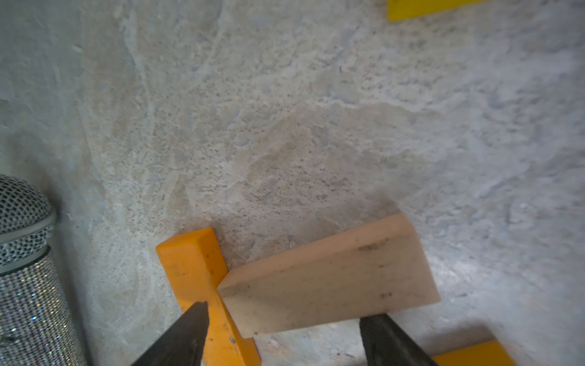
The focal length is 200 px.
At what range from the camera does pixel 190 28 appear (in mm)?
83

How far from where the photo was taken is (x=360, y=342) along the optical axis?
10.1 centimetres

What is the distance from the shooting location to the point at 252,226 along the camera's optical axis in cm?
10.0

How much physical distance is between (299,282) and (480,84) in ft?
0.291

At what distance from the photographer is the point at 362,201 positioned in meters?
0.083

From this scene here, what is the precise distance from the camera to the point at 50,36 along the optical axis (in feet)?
0.336

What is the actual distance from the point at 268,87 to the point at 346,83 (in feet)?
0.098

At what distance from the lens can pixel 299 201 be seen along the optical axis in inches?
3.55

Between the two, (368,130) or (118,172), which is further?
(118,172)

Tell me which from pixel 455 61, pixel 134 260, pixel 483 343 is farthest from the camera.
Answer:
pixel 134 260

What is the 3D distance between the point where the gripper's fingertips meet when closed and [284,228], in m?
0.035

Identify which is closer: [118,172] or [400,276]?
[400,276]

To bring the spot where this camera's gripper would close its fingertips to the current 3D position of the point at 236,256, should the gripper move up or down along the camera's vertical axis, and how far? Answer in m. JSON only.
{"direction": "up", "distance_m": 0.019}

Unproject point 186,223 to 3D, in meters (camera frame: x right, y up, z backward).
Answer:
(-0.053, -0.016, -0.111)

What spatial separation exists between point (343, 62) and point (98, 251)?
180mm

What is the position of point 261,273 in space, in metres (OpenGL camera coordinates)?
(-0.010, -0.034, -0.092)

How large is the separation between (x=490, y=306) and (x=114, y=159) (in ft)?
0.615

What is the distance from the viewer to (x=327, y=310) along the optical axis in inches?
3.32

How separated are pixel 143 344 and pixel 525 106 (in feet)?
0.788

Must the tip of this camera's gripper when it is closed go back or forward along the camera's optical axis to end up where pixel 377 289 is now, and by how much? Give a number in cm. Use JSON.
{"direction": "back", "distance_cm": 1.9}

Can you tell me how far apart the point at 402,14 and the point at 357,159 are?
4.3 cm

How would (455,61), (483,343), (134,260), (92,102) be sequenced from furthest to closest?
(134,260) > (92,102) > (483,343) > (455,61)

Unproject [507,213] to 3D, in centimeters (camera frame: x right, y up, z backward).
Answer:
(7.7, -0.7, -7.0)

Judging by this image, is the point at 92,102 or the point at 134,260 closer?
the point at 92,102

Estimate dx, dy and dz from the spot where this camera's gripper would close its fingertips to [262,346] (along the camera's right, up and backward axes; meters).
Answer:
(-0.013, -0.034, -0.025)

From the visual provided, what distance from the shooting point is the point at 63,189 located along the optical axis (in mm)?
131

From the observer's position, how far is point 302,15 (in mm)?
72
